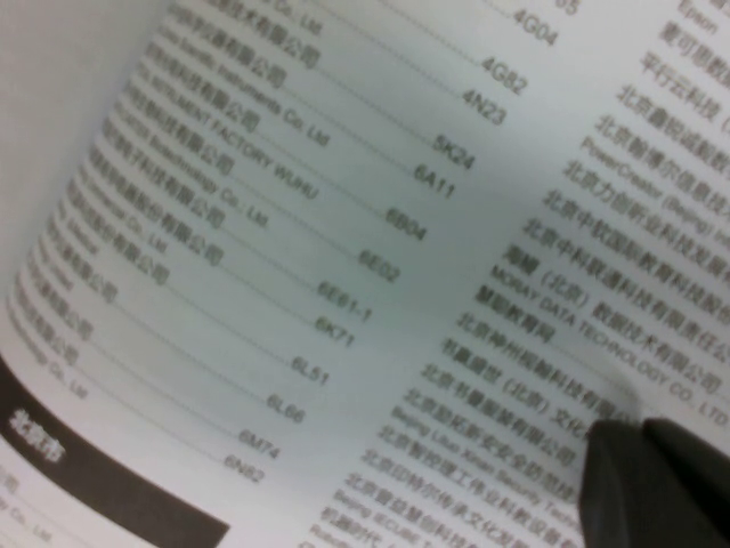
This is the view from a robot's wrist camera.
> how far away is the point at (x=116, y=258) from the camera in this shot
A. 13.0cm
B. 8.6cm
A
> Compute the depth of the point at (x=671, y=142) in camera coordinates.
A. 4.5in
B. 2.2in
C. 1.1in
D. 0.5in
A
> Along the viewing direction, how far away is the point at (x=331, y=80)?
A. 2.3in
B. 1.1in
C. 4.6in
C
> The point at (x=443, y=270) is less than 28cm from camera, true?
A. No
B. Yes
B
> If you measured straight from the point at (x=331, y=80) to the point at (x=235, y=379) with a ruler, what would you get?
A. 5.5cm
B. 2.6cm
A
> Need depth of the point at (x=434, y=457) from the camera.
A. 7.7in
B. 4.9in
B
